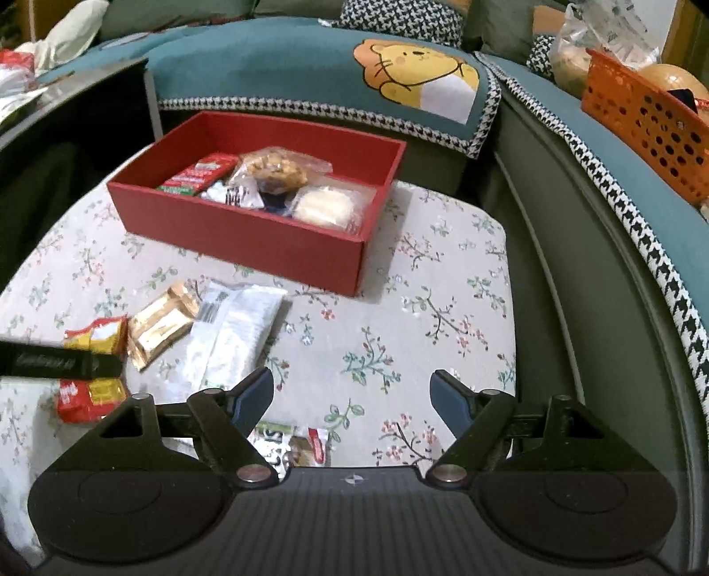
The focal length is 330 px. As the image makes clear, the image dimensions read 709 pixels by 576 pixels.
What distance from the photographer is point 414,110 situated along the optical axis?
1.667 ft

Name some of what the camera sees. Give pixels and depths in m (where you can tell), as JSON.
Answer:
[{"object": "open rectangular box", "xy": [248, 239], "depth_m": 0.265}, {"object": "yellow cartoon lion", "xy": [421, 71], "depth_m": 0.459}, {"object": "small silver wrapper", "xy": [231, 194], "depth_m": 0.315}, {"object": "clear-wrapped pale round cake", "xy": [326, 207]}, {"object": "orange perforated plastic basket", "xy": [652, 133]}]

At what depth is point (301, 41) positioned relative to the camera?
1.519ft

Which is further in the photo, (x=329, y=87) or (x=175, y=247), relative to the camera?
(x=329, y=87)

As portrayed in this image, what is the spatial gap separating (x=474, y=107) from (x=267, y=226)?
455mm

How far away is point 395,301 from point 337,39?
50.9 centimetres

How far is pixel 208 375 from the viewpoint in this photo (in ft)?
0.712

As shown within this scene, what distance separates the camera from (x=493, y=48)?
0.722 meters

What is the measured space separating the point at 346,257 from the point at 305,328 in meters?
0.066

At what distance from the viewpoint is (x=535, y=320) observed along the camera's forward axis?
37.1 cm

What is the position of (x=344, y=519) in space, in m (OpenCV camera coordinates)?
(-0.001, 0.035, 0.045)

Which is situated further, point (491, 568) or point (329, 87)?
point (329, 87)

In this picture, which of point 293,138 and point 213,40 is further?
point 213,40

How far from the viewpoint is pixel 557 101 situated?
0.413 m

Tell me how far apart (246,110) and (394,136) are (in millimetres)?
287

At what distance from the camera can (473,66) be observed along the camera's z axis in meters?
0.470

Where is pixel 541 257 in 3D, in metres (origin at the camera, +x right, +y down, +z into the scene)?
(0.237, -0.053, 0.369)

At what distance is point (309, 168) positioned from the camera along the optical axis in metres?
0.312
